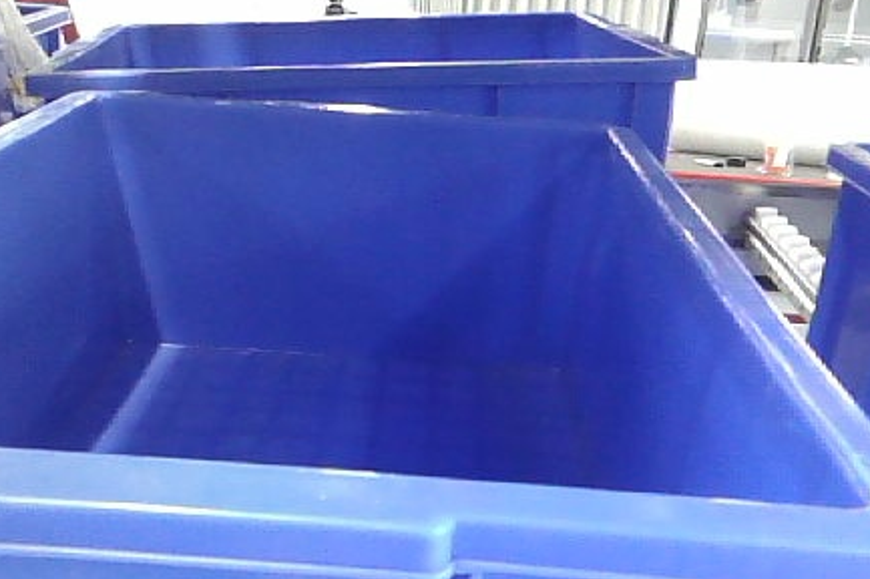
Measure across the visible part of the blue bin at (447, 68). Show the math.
Physical size ≈ 46.5 cm
Edges: (102, 36), (672, 90)
Apparent size = √((672 − 102)² + (90 − 36)²) = 573 px
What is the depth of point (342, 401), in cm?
63.8
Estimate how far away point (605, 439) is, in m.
0.539
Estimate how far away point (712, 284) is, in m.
0.380
